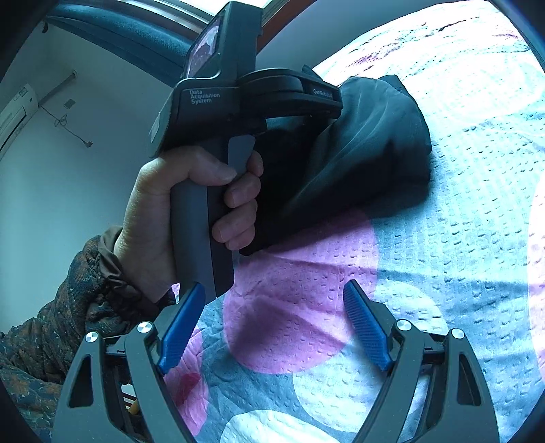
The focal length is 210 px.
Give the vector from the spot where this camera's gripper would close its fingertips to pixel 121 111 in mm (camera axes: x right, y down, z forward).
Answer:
(-1033, -832, 829)

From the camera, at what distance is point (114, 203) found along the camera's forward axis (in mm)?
973

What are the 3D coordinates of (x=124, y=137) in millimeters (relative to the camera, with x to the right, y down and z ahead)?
(-977, -603, 1006)

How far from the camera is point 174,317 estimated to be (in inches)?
3.28

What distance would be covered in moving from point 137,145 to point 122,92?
1.334 feet

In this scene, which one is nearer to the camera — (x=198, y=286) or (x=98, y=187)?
(x=198, y=286)

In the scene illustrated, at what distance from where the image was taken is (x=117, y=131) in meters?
0.97

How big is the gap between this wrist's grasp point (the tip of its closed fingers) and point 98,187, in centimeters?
134.7

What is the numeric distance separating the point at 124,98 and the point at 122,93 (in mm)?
40

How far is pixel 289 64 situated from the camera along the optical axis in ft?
2.19

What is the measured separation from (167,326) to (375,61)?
47.3cm

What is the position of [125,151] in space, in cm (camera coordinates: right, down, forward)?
(-95.2, -50.1, 102.1)

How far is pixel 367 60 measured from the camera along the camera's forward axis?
0.29 metres

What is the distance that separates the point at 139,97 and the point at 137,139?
0.29m

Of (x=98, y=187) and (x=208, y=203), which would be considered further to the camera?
(x=98, y=187)

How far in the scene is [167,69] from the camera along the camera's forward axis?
0.61 m

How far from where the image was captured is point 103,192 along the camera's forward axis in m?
0.93

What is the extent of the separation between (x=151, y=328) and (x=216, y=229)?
0.209ft

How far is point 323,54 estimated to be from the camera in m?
0.58

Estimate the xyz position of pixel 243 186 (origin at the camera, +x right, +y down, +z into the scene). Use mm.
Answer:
(-19, -26, 122)

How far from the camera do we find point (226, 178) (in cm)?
10.7
